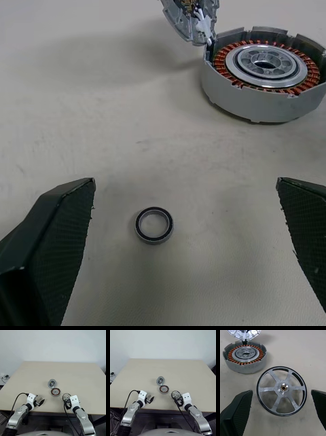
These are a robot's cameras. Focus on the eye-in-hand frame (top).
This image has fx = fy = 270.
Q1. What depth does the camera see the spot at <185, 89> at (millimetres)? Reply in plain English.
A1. In this image, the depth of the spot at <185, 89> is roughly 208 millimetres.

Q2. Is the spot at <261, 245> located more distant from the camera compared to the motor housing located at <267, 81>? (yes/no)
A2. no

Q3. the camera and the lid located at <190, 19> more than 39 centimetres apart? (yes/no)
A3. no

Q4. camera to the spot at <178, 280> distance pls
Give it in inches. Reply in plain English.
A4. Relative to the camera, the spot at <178, 280> sits at a depth of 4.6 inches.

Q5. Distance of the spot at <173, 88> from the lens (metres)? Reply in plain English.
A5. The z-distance from the camera to the spot at <173, 88> is 0.210 metres.

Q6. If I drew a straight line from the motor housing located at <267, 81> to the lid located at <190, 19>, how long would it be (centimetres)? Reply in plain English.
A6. The real-world distance between the motor housing located at <267, 81> and the lid located at <190, 19> is approximately 6.7 centimetres.

